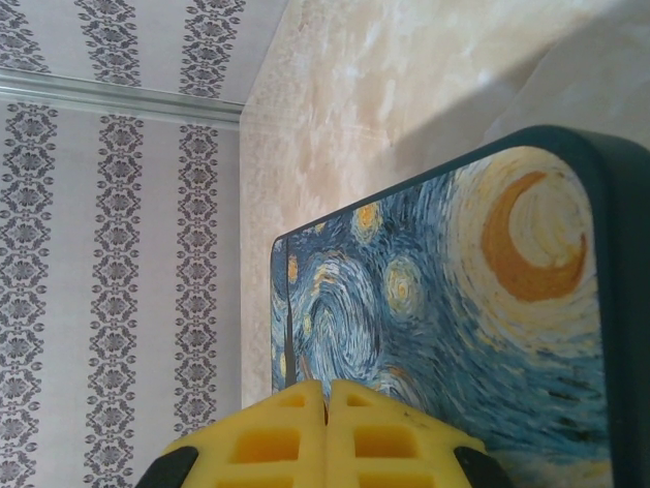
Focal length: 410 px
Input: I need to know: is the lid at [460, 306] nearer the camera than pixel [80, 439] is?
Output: Yep.
